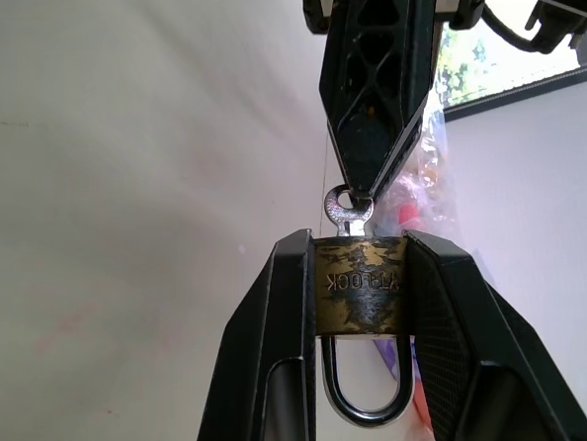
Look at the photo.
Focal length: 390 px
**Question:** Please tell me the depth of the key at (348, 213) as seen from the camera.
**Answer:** Roughly 104 mm from the viewpoint.

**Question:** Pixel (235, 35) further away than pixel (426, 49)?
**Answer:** Yep

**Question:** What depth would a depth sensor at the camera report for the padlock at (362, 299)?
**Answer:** The depth is 90 mm.

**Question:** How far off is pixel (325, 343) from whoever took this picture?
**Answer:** Pixel (325, 343) sits about 92 mm away.

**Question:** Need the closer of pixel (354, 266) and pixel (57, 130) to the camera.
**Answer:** I'd say pixel (354, 266).

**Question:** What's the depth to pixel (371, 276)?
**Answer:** I'd estimate 91 mm.

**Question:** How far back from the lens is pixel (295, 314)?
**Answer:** I'd say 66 mm.

